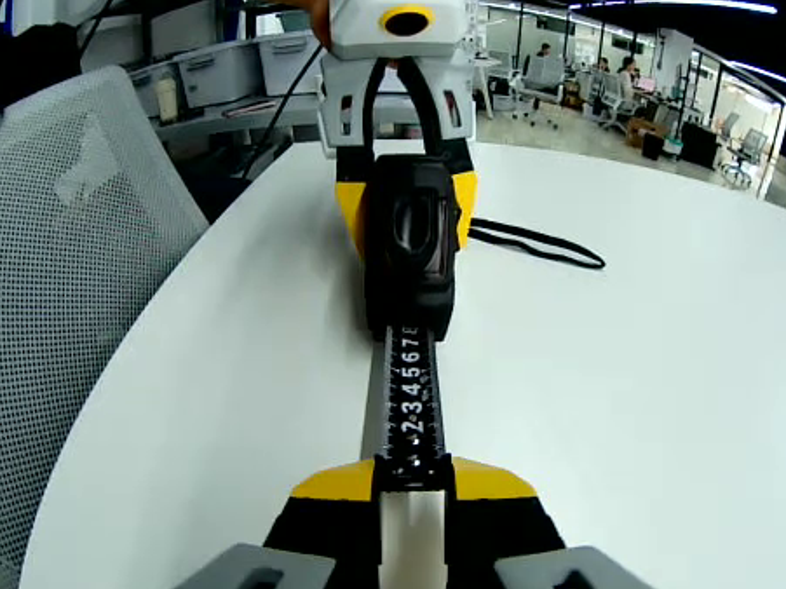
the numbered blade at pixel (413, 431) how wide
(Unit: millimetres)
Approximately 21 mm.

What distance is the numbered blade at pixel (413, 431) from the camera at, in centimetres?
Approximately 13.0 cm.

